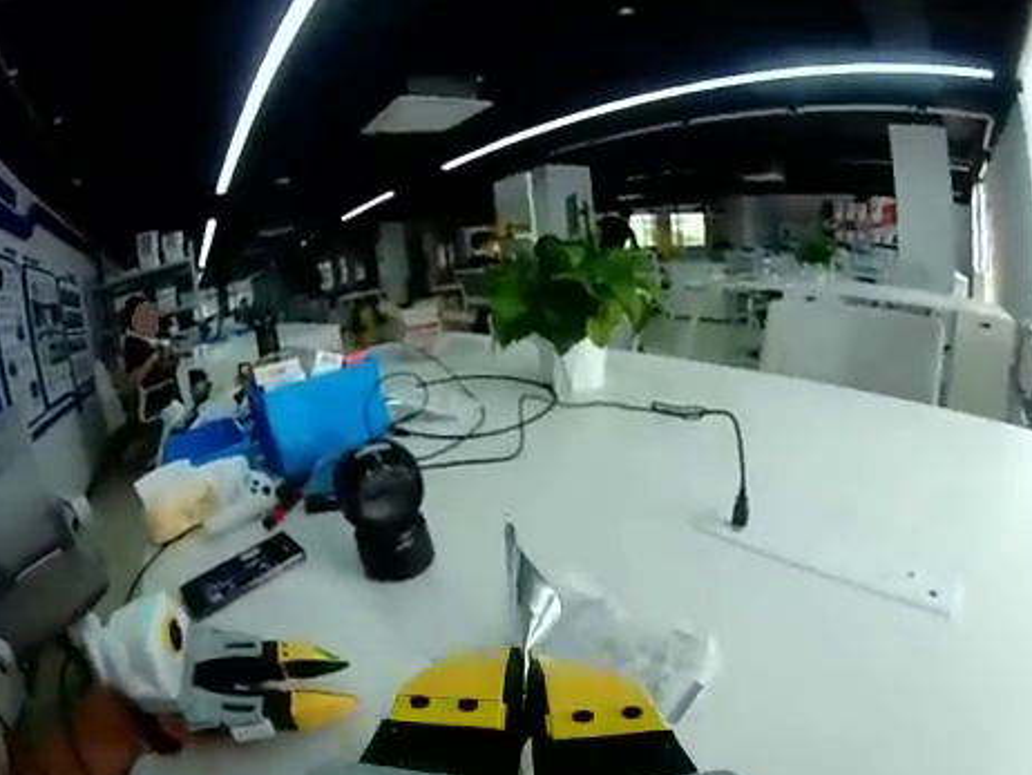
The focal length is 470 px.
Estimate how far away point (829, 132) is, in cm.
370.6
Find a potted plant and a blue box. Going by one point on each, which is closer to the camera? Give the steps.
Potted plant: pixel (566, 295), depth ≈ 84.1 cm
Blue box: pixel (311, 421), depth ≈ 71.1 cm
Depths: 71.1 < 84.1
Closer: blue box
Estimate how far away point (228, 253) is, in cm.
470.7
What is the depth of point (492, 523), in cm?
53.8
